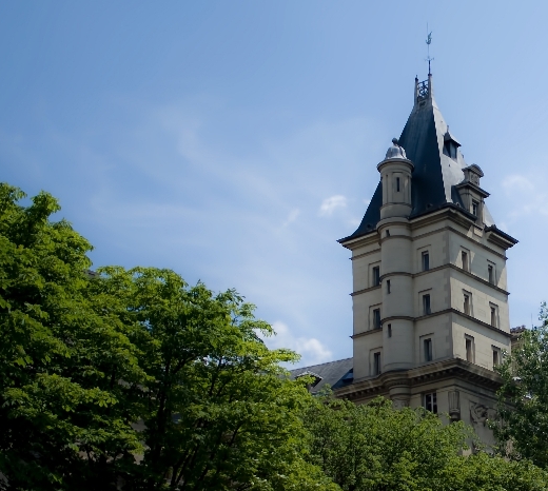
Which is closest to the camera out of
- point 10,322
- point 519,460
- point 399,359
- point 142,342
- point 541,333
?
point 10,322

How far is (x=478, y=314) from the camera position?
59259mm

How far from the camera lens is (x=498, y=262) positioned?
62.3 m

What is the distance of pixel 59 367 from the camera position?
58.6ft

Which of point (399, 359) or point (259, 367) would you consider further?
point (399, 359)

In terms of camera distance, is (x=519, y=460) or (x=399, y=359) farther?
(x=399, y=359)

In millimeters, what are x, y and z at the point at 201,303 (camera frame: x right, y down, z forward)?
(-1434, 1166, 19974)

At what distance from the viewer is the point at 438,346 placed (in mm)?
56860

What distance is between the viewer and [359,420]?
27891mm

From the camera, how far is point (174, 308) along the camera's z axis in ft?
64.4

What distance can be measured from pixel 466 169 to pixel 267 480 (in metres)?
45.8

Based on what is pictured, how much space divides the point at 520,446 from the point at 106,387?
2028cm

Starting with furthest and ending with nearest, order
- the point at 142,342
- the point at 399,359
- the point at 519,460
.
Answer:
1. the point at 399,359
2. the point at 519,460
3. the point at 142,342

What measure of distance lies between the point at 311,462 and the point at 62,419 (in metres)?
10.5

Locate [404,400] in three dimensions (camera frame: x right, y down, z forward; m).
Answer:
(7.32, 8.74, 55.89)

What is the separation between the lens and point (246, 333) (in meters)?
20.5

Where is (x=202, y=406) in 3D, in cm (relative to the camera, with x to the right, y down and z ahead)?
(-137, 309, 1924)

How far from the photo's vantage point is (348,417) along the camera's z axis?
2950cm

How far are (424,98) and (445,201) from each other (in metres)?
10.1

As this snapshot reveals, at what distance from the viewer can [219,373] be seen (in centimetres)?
2033

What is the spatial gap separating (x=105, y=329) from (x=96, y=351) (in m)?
0.53

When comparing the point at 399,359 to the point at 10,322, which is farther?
the point at 399,359

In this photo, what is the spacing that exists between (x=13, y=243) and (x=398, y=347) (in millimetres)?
42525
